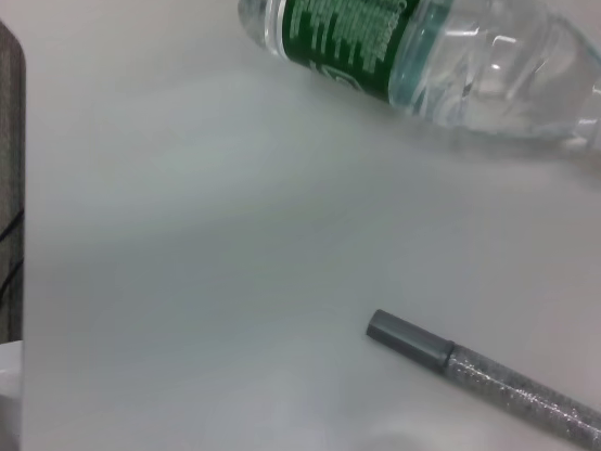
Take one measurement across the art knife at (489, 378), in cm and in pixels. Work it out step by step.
Physical span: about 1.5 cm
Edges: (480, 398), (497, 363)
Span in the image = sqrt((497 - 480)^2 + (398 - 363)^2) = 39 px
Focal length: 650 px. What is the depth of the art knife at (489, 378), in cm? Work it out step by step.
Depth = focal length * physical span / span in the image = 650 * 1.5 / 39 = 25.0 cm
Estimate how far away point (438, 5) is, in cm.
25.4
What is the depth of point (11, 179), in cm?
139.1
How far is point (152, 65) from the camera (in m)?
0.35
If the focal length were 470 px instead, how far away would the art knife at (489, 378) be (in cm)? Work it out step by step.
Depth = focal length * physical span / span in the image = 470 * 1.5 / 39 = 18.1 cm
